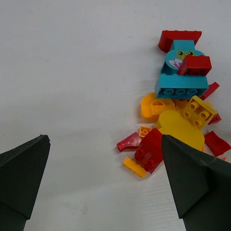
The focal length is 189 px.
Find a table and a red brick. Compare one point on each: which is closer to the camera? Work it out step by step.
Table: at (52, 57), depth ≈ 32.2 cm
Red brick: at (195, 65), depth ≈ 23.9 cm
Comparison: 23.9 < 32.2
Closer to the camera: red brick
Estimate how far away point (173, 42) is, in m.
0.297
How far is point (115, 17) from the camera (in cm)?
35.7
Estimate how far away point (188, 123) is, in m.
0.234
